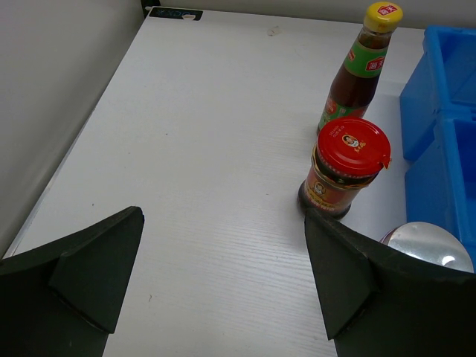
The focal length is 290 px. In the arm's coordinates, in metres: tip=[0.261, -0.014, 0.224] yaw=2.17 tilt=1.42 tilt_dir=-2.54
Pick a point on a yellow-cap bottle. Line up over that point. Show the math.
Yellow-cap bottle: at (361, 68)
Going straight down, the gripper lands at: (228, 291)
Gap right in the image ≈ 0.144 m
Gap up in the image ≈ 0.206 m
Image right, in the arm's axes = (cos(yaw), sin(yaw)) = (cos(2.17), sin(2.17)) = (-0.564, 0.826)
Image up, in the arm's axes = (-sin(yaw), cos(yaw)) = (-0.826, -0.564)
Move = gap right * image right + gap up * image up = 0.144 * (-0.564, 0.826) + 0.206 * (-0.826, -0.564) = (-0.251, 0.003) m
Goal = tip + move = (0.261, -0.014) + (-0.251, 0.003) = (0.010, -0.011) m
Distance to move = sqrt((-0.251)^2 + 0.003^2) = 0.251 m
Lined up to begin with (within 0.02 m)? 0.251 >= 0.02, so no
